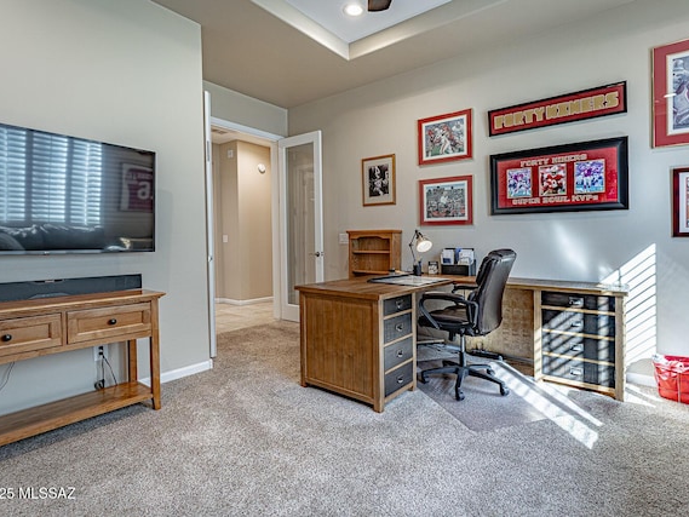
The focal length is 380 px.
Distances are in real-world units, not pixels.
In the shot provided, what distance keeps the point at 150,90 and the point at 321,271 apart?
2.71 meters

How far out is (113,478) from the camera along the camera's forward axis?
5.92ft

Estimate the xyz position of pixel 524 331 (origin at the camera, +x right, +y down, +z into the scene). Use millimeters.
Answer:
(1571, 632, 3295)

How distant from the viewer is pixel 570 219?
3.11m

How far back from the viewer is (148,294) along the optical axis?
8.02 feet

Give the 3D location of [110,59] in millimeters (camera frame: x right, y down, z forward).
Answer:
(-1603, -1365, 2693)

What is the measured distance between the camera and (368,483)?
5.65 feet

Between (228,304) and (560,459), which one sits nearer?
(560,459)

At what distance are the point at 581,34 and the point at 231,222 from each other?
5412mm

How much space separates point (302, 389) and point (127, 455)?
1.16 meters

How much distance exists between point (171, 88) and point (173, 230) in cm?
110

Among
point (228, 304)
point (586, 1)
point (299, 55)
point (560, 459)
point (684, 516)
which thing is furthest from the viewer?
point (228, 304)

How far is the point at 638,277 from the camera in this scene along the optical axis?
9.23 ft

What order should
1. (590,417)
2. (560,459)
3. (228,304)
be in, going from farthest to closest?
(228,304)
(590,417)
(560,459)

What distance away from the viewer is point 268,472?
1.82 meters

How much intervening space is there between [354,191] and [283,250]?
4.26 ft

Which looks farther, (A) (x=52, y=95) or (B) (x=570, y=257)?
(B) (x=570, y=257)

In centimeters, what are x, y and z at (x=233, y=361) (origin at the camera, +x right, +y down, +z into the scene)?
(-102, 94, 356)

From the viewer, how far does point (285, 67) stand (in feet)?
12.9

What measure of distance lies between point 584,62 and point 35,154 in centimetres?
387

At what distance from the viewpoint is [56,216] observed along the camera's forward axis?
2345 millimetres

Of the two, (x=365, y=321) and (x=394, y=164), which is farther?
(x=394, y=164)

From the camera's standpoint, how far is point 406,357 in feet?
8.84
